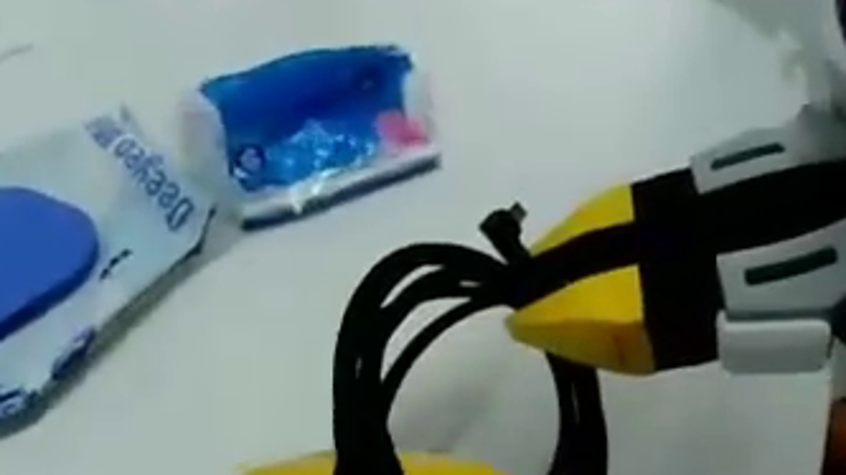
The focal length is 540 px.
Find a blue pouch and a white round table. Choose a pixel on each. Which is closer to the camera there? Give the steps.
Blue pouch: at (323, 128), depth ≈ 27.5 cm
White round table: at (565, 39), depth ≈ 46.6 cm
Depths: 27.5 < 46.6
Answer: blue pouch
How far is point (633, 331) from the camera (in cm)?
13.5
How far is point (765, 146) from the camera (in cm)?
15.5
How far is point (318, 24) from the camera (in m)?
0.375
